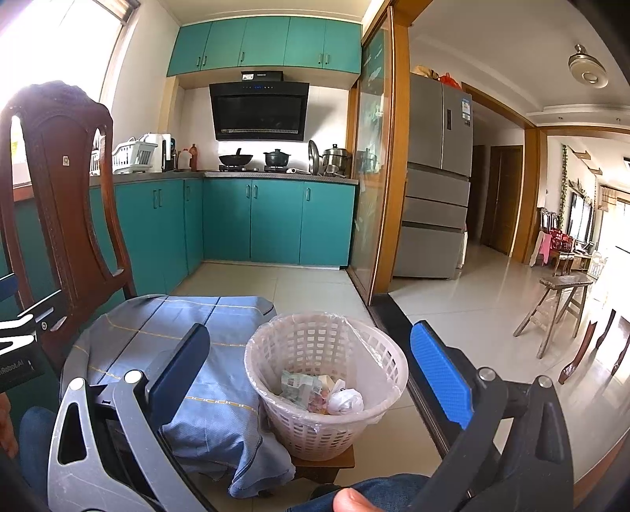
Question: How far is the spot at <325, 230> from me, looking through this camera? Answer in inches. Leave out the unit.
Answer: 79.4

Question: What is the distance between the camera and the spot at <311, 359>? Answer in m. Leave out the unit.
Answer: 0.519

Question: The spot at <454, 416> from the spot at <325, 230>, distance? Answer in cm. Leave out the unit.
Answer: 197.1

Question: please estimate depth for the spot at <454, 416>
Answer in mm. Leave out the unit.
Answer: 65

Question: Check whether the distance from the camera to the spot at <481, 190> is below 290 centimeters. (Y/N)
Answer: N

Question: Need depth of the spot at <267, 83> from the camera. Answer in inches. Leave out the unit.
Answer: 66.4

